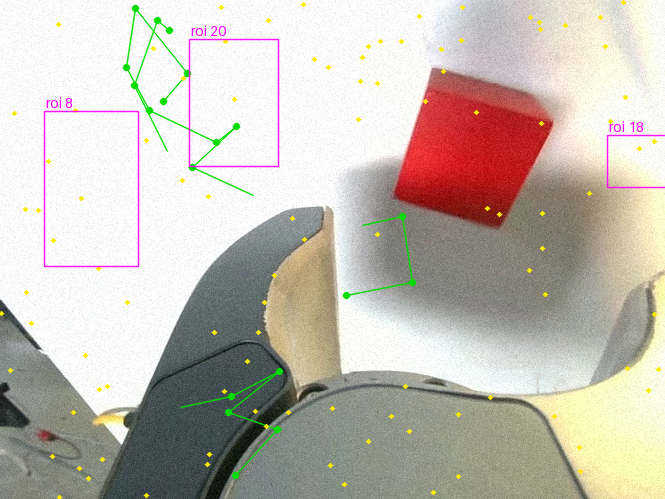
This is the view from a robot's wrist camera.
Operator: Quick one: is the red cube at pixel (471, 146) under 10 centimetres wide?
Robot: yes
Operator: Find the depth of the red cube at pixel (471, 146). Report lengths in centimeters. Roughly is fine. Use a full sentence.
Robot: From the lens, the red cube at pixel (471, 146) is about 13 centimetres away.
